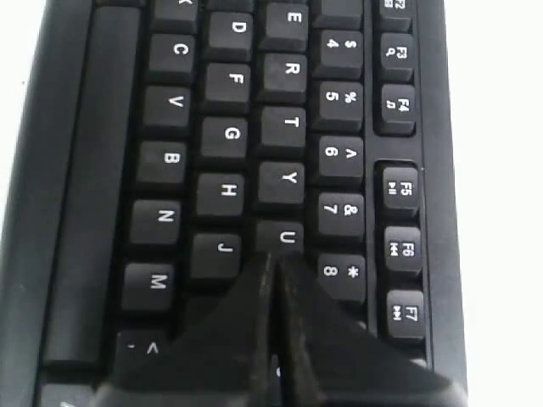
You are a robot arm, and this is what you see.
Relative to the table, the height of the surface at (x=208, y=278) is 2.4 centimeters.
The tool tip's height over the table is 2.9 centimeters.
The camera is 15.2 centimeters above the table.
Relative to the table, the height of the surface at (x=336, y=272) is 2.6 centimeters.
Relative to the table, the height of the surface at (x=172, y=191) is 2.1 centimeters.
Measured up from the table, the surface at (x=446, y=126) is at 2.1 centimeters.
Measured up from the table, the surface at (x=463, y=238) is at 0.0 centimeters.
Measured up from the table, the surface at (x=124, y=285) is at 2.4 centimeters.
